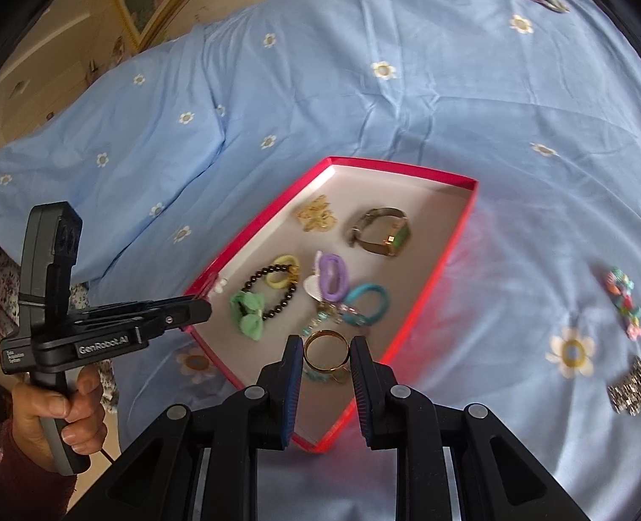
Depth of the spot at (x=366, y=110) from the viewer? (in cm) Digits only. 45.3
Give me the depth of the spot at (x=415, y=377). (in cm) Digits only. 14.9
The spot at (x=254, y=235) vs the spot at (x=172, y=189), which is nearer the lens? spot at (x=254, y=235)
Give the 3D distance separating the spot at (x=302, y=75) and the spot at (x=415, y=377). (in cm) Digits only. 62.5
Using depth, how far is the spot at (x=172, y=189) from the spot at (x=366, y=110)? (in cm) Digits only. 54.1
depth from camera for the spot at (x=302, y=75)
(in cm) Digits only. 49.7
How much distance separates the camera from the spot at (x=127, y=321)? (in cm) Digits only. 12.5
